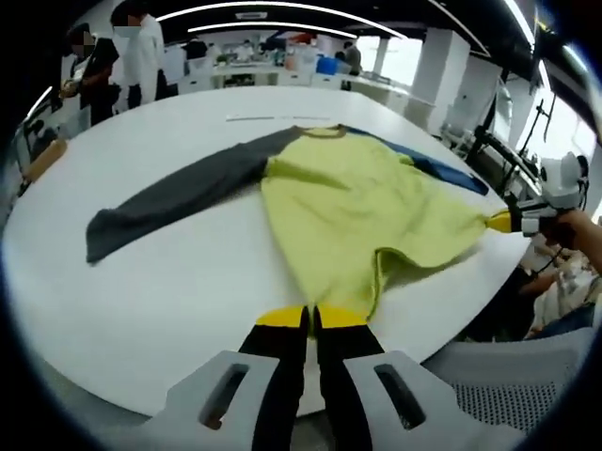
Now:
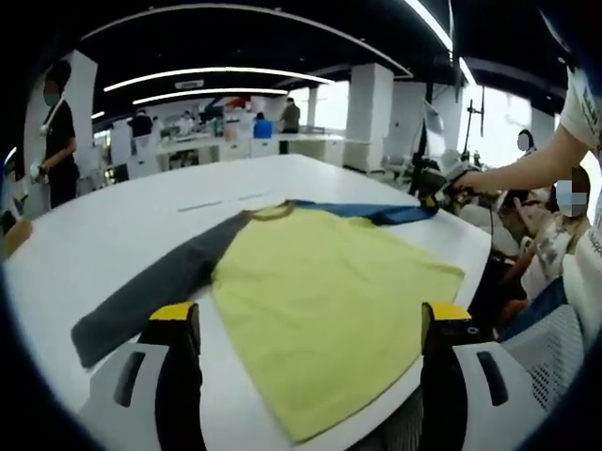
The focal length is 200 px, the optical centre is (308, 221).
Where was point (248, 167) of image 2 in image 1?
[307, 94]
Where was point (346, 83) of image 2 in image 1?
[420, 42]
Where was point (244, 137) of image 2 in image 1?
[305, 69]
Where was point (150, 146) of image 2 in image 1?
[205, 68]
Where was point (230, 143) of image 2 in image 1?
[291, 73]
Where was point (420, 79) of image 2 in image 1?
[497, 62]
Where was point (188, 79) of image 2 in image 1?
[251, 10]
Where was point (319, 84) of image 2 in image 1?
[391, 36]
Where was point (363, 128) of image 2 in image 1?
[430, 90]
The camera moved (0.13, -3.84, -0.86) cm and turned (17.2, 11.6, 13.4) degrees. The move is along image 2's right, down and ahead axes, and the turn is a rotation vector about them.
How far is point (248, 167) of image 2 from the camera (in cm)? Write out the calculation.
Match in image 1: (307, 94)
Lens distortion: too large to triangulate
Depth ~ 88.4 cm
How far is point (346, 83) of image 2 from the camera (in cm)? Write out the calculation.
Match in image 1: (420, 42)
Lens distortion: too large to triangulate
Depth ~ 431.0 cm
